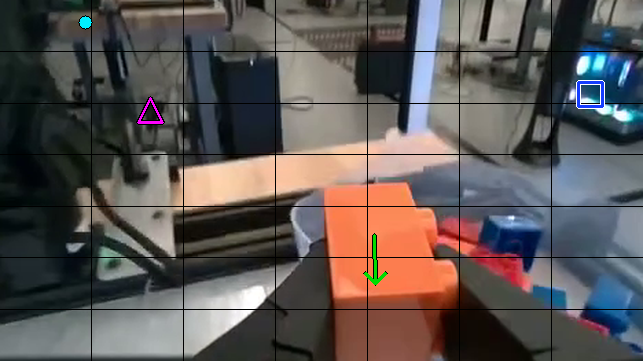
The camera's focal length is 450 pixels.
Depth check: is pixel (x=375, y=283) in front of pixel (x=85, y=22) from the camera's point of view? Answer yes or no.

Yes.

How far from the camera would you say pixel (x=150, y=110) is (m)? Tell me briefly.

Around 2.36m.

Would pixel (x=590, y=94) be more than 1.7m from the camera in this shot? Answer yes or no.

Yes.

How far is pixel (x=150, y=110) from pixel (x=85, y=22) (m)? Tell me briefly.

About 1.05m apart.

